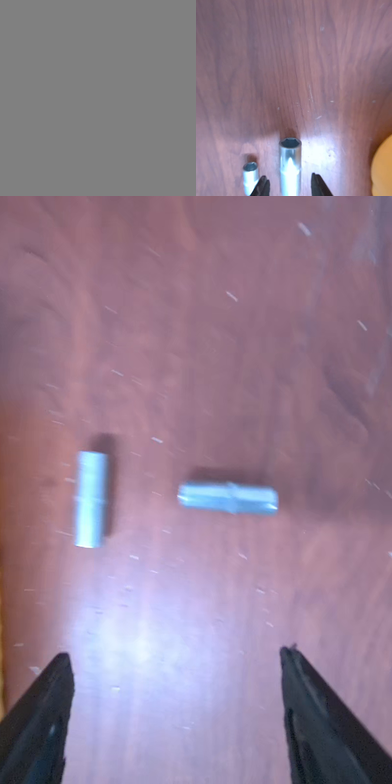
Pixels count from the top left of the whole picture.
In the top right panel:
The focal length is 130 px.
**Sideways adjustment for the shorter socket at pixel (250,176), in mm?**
Probably 37 mm to the left.

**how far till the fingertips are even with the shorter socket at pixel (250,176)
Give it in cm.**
1.6 cm in the pointing direction.

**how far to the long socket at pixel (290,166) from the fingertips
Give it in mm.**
It measures 16 mm.

